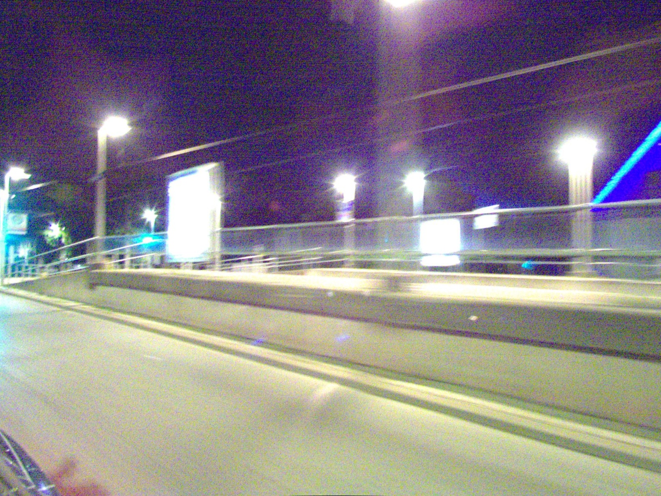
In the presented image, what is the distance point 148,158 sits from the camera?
54.3 metres

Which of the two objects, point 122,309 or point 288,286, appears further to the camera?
point 122,309

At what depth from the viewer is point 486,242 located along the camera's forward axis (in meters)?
4.35

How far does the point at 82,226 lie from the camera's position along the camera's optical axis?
56.8 m

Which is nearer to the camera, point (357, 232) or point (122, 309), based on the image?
point (122, 309)

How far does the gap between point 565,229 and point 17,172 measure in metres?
41.7

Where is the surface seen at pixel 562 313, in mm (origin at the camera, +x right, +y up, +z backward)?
(2074, -566, -3636)

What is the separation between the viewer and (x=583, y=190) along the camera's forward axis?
1356cm

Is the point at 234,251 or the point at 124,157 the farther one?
the point at 124,157

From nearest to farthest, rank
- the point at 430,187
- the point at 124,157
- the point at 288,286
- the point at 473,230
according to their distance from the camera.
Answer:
the point at 473,230 < the point at 288,286 < the point at 430,187 < the point at 124,157

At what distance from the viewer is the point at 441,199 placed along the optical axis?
40202mm

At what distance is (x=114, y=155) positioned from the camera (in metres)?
52.8

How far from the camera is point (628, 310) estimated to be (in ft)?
10.9

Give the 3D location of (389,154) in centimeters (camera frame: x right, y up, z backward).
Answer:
(73, 111, -503)

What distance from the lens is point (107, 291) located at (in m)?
11.0

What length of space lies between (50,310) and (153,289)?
3.78 meters

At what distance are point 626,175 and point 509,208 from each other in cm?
3308

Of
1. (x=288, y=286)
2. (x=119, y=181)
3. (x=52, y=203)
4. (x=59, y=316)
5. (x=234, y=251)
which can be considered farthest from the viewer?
(x=52, y=203)

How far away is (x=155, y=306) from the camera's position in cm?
915

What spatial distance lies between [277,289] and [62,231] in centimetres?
6989

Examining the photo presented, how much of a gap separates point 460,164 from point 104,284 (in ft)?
36.4

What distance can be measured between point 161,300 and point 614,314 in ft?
26.9

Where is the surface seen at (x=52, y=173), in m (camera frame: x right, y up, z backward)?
(-42.19, 10.94, -63.59)
